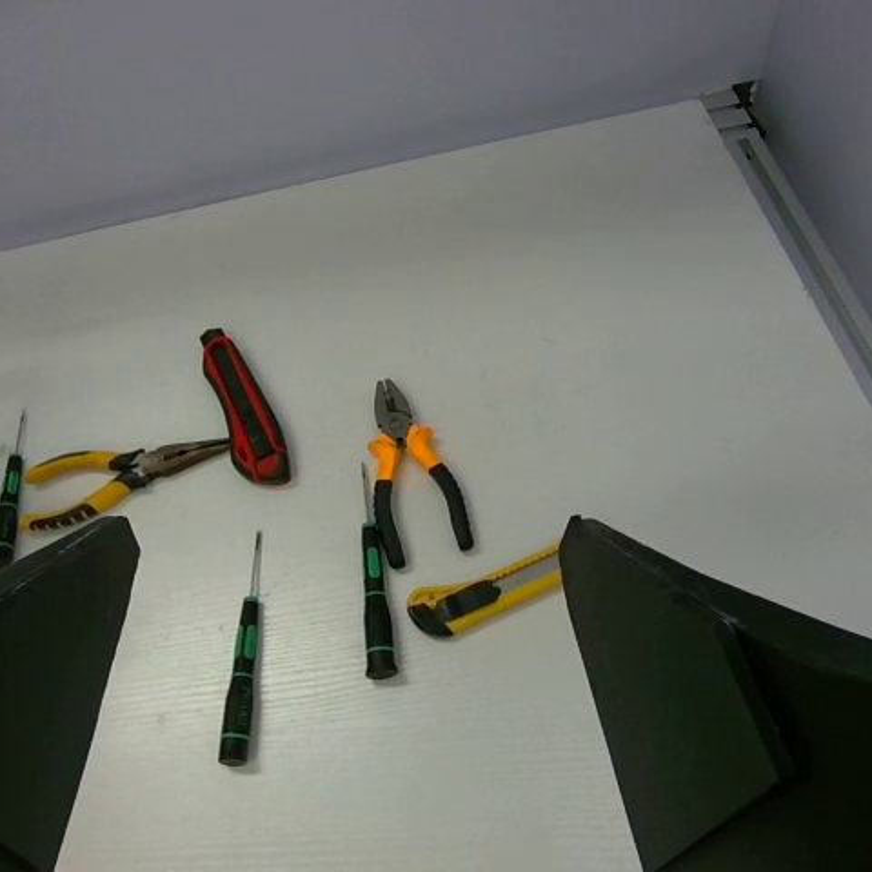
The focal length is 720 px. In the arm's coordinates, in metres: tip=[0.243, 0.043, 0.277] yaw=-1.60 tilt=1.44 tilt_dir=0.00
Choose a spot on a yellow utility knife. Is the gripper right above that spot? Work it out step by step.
Yellow utility knife: at (485, 594)
Where the gripper would land: (465, 755)
Offset right in the image ≈ 0.020 m
Offset up in the image ≈ 0.084 m
Image right, in the arm's axes = (cos(yaw), sin(yaw)) = (cos(-1.60), sin(-1.60)) = (-0.029, -1.000)
Image up, in the arm's axes = (-sin(yaw), cos(yaw)) = (1.000, -0.029)
Move = offset right × image right + offset up × image up = 0.020 × (-0.029, -1.000) + 0.084 × (1.000, -0.029) = (0.083, -0.022) m
Goal = tip + move = (0.243, 0.043) + (0.083, -0.022) = (0.326, 0.021) m
Distance to move = √(0.083² + (-0.022)²) = 0.086 m
Lined up (within 0.02 m)? 0.086 ≥ 0.02, so no
